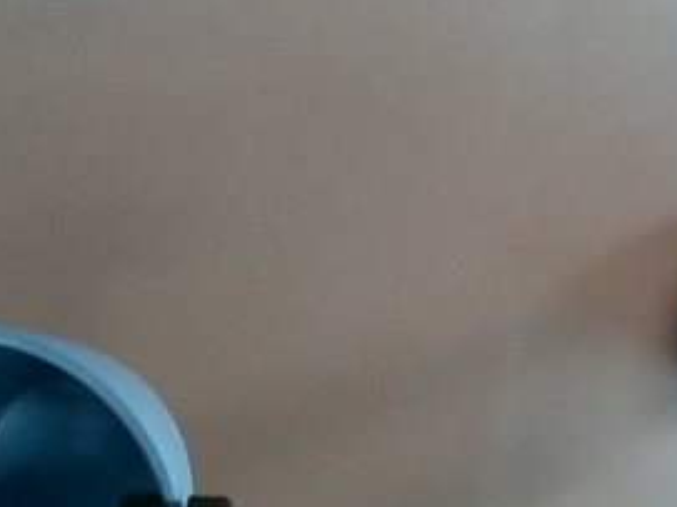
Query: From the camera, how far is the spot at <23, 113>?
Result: Approx. 0.34 meters.
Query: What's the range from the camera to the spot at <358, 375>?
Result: Approx. 0.53 meters.
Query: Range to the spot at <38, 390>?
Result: Approx. 0.22 meters.
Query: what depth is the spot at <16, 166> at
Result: Approx. 0.34 meters.
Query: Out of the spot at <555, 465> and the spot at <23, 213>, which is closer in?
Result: The spot at <23, 213>.
